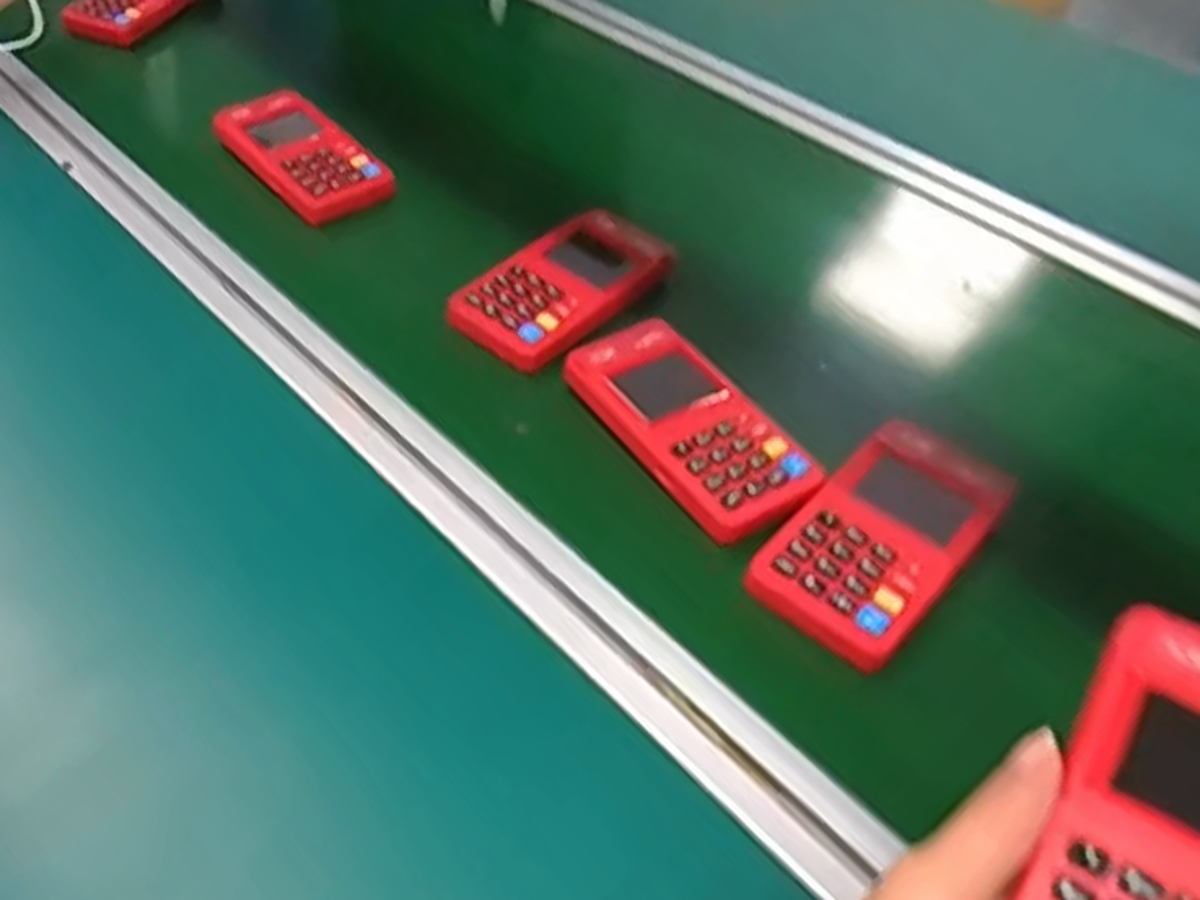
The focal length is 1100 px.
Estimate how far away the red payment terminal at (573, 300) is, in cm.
66.5
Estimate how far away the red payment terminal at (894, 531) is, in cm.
52.0
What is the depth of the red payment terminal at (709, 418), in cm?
57.5
